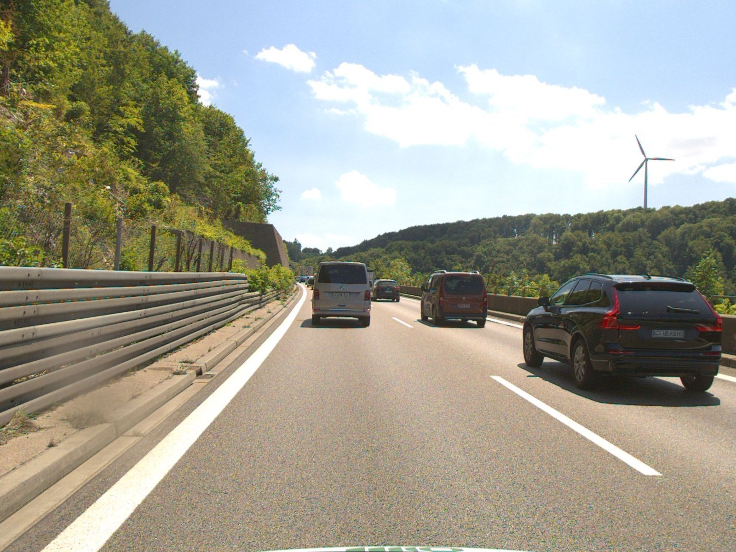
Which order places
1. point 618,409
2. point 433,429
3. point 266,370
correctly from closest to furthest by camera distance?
1. point 433,429
2. point 618,409
3. point 266,370

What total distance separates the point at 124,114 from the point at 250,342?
38.8 meters

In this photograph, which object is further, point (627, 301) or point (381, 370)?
point (381, 370)

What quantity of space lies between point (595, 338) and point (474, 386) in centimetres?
186

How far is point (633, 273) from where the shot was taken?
423 inches

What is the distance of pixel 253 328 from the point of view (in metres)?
19.3

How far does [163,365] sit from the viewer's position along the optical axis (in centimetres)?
1146

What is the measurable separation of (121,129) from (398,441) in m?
55.4

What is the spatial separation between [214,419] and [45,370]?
182 cm

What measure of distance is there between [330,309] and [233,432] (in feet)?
49.6

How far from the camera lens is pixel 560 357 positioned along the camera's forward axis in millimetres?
12197

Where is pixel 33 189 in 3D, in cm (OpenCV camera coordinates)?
(-711, -176, 1577)

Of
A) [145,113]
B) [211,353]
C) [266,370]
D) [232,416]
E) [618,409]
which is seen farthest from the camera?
[145,113]

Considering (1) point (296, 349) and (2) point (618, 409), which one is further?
(1) point (296, 349)

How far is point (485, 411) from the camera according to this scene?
8.65 meters

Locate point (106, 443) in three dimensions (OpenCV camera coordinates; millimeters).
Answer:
(-2327, 1416, 6593)

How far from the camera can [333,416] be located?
8033mm

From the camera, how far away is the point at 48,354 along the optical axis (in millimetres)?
7306

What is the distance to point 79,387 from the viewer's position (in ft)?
26.4

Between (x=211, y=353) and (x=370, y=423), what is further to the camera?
(x=211, y=353)

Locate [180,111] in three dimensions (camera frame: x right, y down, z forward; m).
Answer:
(-16.33, -13.61, 64.40)

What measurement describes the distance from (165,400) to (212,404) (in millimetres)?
563

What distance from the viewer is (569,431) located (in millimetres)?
7583
